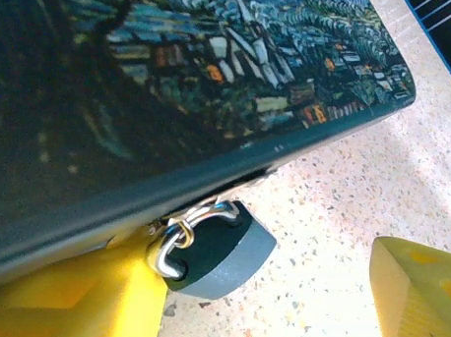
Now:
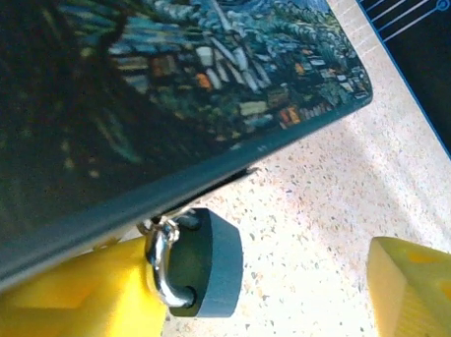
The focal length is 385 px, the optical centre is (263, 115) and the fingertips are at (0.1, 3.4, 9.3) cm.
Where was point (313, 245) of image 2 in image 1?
[358, 265]
